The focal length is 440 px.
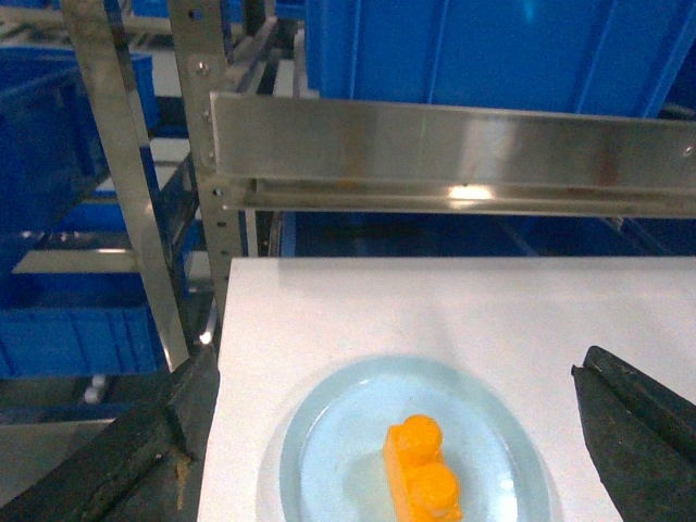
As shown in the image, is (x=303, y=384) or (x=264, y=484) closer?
(x=264, y=484)

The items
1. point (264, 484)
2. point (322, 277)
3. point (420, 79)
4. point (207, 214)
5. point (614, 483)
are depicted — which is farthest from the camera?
point (207, 214)

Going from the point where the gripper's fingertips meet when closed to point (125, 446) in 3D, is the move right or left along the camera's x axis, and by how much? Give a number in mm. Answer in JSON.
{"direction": "left", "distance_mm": 46}

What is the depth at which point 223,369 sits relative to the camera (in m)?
0.359

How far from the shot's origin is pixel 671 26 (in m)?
0.351

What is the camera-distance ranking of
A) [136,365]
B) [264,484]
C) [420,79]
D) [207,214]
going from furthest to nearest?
[136,365]
[207,214]
[420,79]
[264,484]

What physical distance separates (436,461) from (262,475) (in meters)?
0.117

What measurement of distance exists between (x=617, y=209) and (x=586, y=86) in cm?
14.0

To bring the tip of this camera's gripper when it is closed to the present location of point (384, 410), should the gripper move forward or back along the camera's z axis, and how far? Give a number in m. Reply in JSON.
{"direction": "forward", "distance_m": 0.240}

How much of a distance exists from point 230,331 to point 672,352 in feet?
1.373

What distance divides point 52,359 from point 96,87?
638 mm

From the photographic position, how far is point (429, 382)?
14.22 inches

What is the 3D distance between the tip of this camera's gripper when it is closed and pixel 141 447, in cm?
5.2

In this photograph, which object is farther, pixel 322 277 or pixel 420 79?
pixel 322 277

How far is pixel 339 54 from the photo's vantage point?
1.100ft

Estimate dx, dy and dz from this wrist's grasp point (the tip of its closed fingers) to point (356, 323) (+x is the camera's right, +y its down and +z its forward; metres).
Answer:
(-0.008, 0.025, 0.310)

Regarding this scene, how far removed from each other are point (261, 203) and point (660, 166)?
37.5 cm

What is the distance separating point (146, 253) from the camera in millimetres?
560

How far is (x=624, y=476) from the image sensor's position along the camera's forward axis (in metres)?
0.087

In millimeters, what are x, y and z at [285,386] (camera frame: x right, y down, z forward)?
(-56, 91, 352)

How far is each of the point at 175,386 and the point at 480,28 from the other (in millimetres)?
350

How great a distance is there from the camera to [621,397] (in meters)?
0.087

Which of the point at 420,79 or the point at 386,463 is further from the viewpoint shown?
the point at 420,79

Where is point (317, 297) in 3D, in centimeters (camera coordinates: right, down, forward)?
(-3.8, 2.4, 43.0)

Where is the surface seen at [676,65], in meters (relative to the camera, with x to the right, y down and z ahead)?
(0.274, -0.177, 0.374)

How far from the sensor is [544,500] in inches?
11.62

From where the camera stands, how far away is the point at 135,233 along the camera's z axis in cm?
53.8
